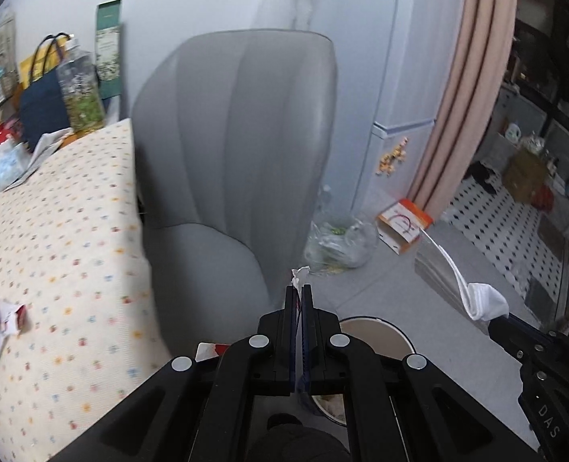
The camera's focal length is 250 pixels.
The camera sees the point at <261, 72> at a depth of 36 cm.
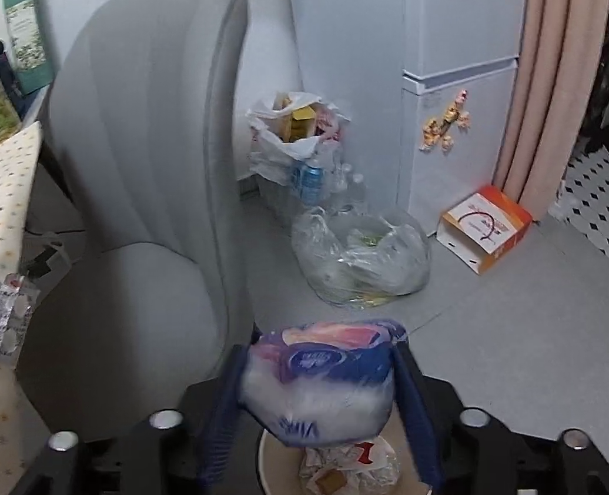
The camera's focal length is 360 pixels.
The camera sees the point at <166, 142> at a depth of 47 cm.
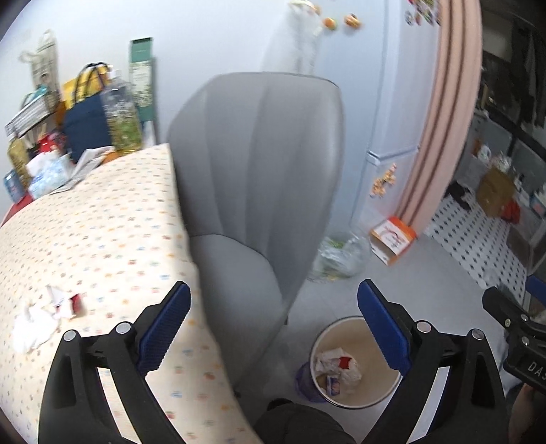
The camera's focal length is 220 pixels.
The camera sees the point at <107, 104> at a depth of 36 cm.
